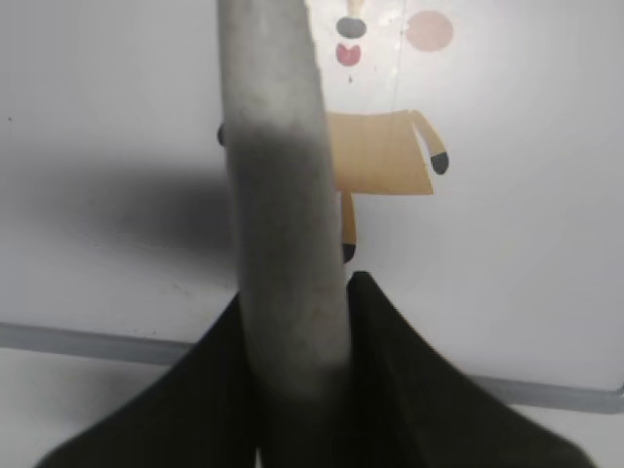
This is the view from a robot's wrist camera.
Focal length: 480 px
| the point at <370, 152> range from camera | 139 mm. |
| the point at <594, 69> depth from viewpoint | 135 mm. |
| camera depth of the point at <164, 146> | 139 mm. |
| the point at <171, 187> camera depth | 142 mm. |
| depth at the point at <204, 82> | 136 mm. |
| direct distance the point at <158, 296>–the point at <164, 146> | 46 mm. |
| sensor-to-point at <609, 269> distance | 146 mm. |
